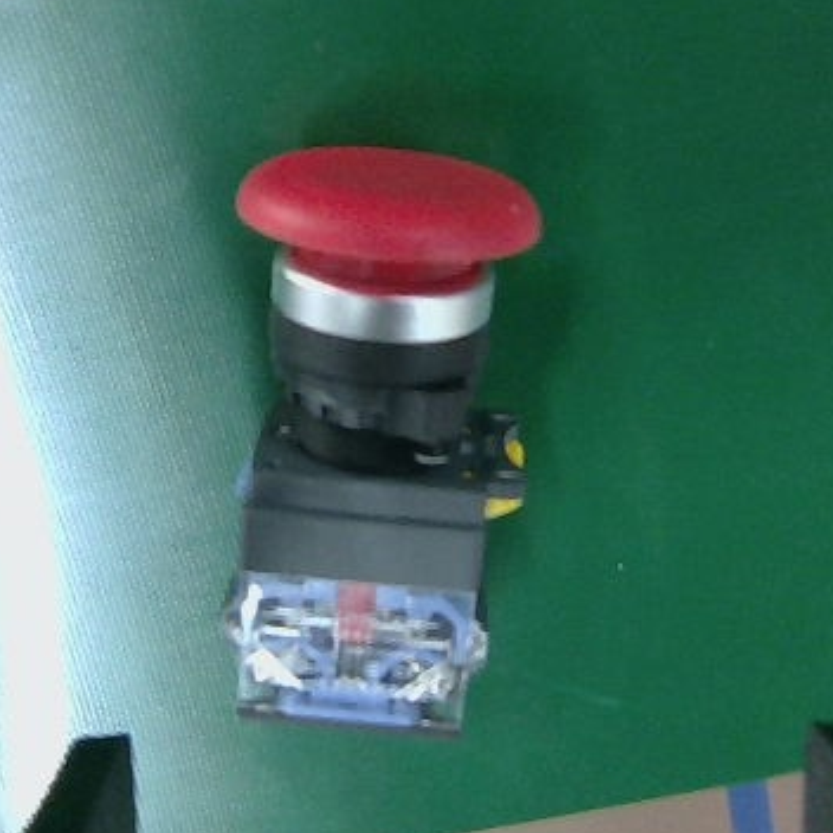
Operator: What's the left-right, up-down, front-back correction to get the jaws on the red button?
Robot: 1.3 centimeters left, 7.8 centimeters up and 1.7 centimeters back in the hand's frame.
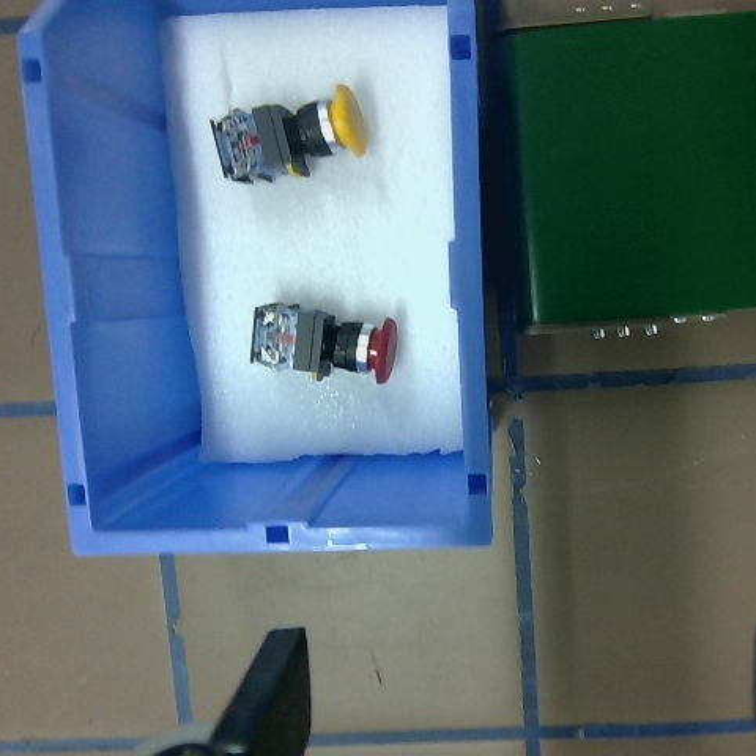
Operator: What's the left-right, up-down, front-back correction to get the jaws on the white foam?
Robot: 8.3 centimeters left, 10.9 centimeters up and 27.6 centimeters forward in the hand's frame.
